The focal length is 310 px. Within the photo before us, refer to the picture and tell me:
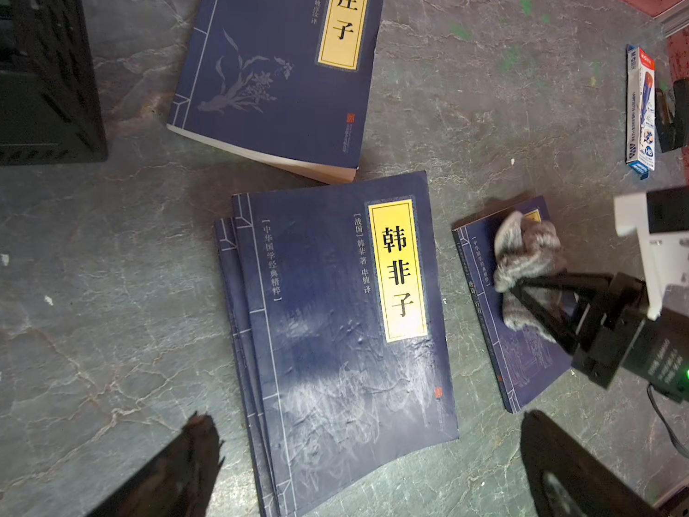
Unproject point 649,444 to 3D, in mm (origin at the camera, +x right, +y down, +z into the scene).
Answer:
(421, 240, 397)

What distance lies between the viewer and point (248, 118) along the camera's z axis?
0.23 metres

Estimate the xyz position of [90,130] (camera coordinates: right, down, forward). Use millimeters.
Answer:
(-138, -66, 182)

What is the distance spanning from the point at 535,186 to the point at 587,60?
0.768 ft

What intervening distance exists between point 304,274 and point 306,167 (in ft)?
0.27

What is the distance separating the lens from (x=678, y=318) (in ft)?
0.73

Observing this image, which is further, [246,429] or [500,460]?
[500,460]

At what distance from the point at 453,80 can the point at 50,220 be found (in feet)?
1.15

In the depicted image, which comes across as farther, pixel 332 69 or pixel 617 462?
pixel 617 462

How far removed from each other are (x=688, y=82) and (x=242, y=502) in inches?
30.42

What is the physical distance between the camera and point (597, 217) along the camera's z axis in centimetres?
39.6

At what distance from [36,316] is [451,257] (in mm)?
301

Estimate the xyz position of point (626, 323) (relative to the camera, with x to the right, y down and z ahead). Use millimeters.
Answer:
(212, 46, 216)

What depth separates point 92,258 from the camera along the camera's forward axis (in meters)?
0.20

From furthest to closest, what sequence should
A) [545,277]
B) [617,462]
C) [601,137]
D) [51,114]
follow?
1. [601,137]
2. [617,462]
3. [545,277]
4. [51,114]

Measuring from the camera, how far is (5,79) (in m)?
0.13

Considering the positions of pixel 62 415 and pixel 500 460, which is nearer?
pixel 62 415

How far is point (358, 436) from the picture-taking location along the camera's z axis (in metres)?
0.21

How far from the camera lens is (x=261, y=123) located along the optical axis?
22.9cm

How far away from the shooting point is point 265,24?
23.8 cm

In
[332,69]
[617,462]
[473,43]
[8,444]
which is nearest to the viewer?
[8,444]

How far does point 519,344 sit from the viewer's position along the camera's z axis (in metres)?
0.31

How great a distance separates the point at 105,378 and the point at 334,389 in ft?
0.45
